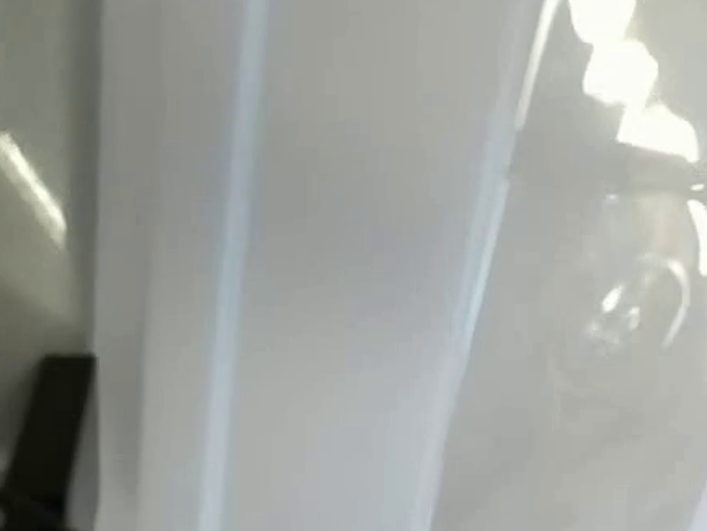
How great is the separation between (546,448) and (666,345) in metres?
0.027

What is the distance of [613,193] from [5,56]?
99 millimetres

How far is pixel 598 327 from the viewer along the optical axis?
20.4 centimetres

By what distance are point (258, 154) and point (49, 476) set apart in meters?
0.051

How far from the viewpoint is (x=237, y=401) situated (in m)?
0.172

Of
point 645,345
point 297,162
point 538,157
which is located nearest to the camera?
point 297,162

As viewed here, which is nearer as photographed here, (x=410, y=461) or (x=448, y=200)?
(x=448, y=200)

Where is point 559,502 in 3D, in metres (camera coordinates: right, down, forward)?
(0.037, 0.043, 0.225)

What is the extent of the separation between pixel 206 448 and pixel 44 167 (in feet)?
0.178

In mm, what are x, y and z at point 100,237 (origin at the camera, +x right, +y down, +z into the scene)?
(-32, -3, 146)

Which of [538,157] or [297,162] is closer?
[297,162]

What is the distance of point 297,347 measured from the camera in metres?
0.172

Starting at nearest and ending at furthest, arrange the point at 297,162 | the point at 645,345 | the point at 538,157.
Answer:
the point at 297,162
the point at 538,157
the point at 645,345

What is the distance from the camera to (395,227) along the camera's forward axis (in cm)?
17.0

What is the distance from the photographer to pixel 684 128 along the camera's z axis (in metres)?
0.190

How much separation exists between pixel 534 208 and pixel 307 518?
0.060 m

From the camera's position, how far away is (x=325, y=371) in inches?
7.00

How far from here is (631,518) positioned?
24.0 centimetres

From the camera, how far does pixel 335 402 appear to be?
18.2 cm

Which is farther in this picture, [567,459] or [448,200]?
[567,459]

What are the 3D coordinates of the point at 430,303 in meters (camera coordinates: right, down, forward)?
(0.011, 0.006, 0.181)

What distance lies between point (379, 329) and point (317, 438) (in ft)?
0.066

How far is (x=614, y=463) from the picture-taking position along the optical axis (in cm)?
22.7
